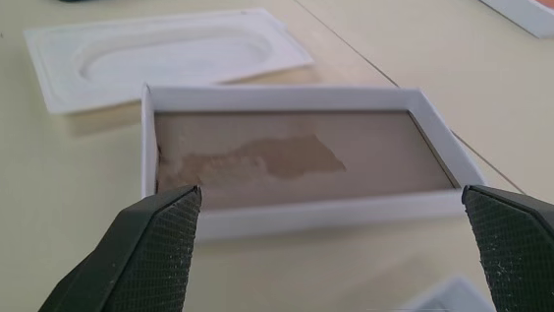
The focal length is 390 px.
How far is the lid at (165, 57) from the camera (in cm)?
28.7
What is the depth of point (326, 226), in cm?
21.2
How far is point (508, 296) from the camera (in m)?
0.08
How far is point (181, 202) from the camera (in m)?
0.09
